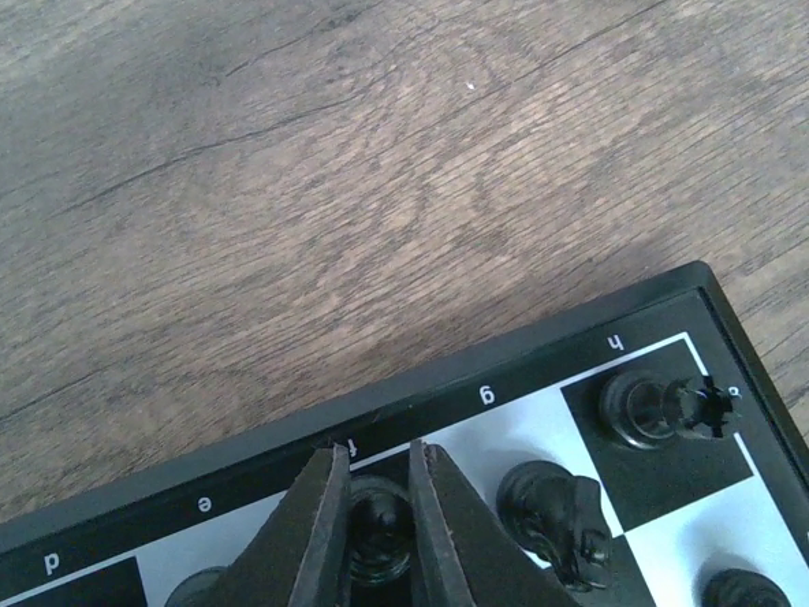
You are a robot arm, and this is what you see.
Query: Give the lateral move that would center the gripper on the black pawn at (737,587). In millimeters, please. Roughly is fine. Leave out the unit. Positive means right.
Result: 70
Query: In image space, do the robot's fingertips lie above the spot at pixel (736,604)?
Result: yes
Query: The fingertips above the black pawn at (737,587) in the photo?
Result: yes
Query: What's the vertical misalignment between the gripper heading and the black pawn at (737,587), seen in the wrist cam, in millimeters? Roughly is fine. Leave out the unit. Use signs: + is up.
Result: -26
